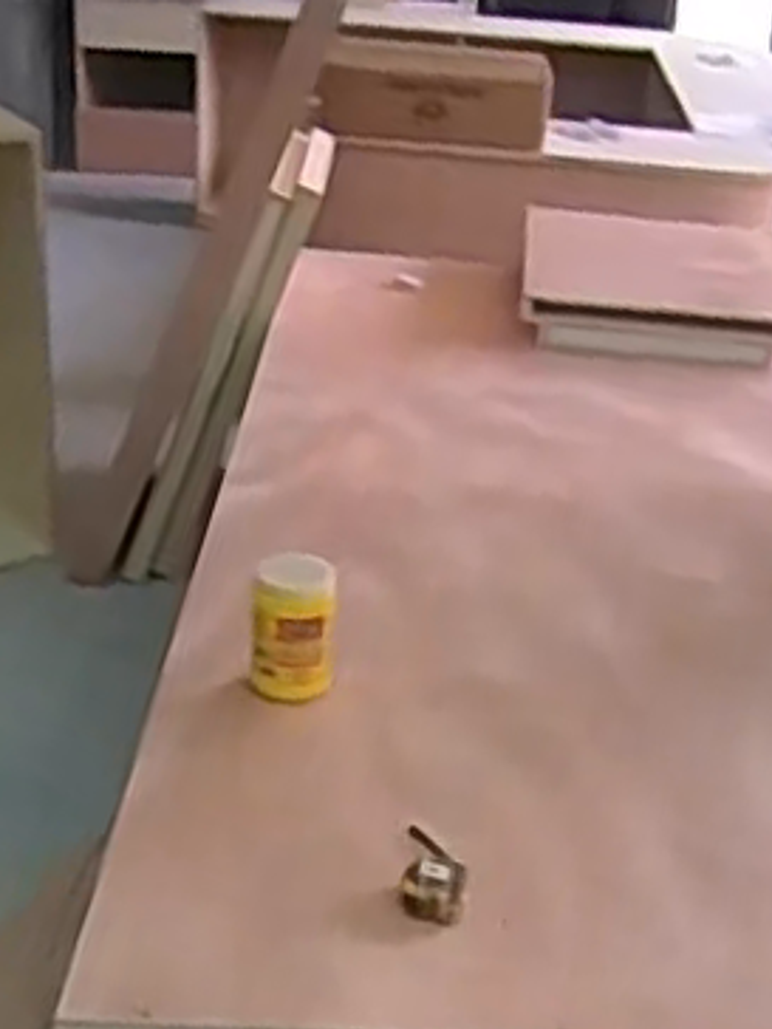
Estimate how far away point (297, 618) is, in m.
1.760
